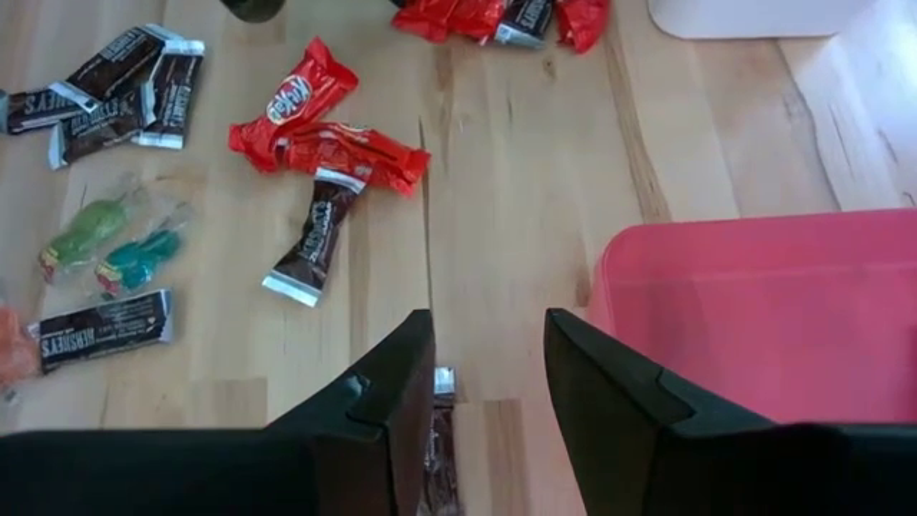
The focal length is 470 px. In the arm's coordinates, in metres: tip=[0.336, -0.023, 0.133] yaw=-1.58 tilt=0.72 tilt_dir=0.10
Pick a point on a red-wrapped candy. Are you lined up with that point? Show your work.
Red-wrapped candy: at (317, 85)
Where the gripper would land if it went straight down: (499, 384)
Gap right in the picture: about -0.104 m
Gap up in the picture: about 0.169 m
Picture right, in the arm's axes = (cos(yaw), sin(yaw)) = (cos(-1.58), sin(-1.58)) = (-0.009, -1.000)
Picture up, in the arm's axes = (-sin(yaw), cos(yaw)) = (1.000, -0.009)
Move = gap right * picture right + gap up * picture up = -0.104 * (-0.009, -1.000) + 0.169 * (1.000, -0.009) = (0.170, 0.102) m
Target = tip + move = (0.336, -0.023) + (0.170, 0.102) = (0.506, 0.079) m
Length of the move = sqrt(0.170^2 + 0.102^2) = 0.198 m
Lined up (within 0.02 m)? 0.198 >= 0.02, so no
